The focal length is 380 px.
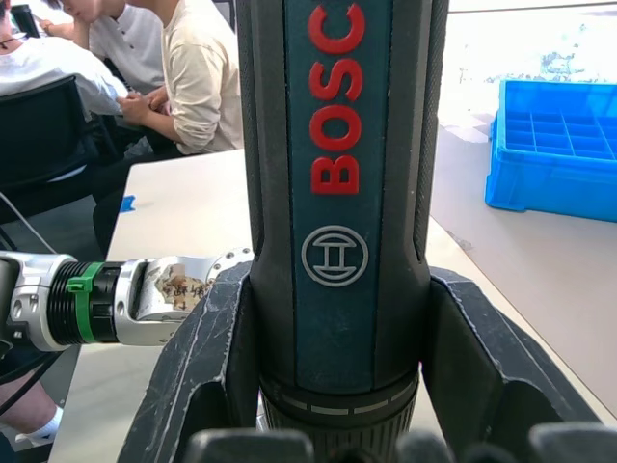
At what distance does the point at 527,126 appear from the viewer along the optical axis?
562 millimetres

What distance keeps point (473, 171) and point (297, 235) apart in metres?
0.540

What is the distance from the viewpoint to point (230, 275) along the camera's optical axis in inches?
3.09

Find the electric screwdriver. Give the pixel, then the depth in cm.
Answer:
(333,193), 6.4 cm

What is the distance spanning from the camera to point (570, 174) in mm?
409

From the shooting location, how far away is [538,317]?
32.6 cm

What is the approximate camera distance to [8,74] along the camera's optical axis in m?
0.953

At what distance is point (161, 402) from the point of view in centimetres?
5.6

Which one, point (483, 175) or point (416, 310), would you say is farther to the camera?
point (483, 175)

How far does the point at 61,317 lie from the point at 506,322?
27.4 cm

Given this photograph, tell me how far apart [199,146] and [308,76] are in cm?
105.6

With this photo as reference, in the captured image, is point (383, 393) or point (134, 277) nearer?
point (383, 393)

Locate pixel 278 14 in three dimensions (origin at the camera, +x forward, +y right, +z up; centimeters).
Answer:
(5.9, -0.5, 3.3)

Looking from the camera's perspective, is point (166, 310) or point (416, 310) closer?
point (416, 310)

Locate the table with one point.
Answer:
(183, 207)

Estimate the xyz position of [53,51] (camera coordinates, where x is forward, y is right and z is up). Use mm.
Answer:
(1023, -708, 485)

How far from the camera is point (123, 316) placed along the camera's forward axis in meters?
0.245

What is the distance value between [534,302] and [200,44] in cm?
89.7

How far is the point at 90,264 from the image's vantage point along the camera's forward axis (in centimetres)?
26.3
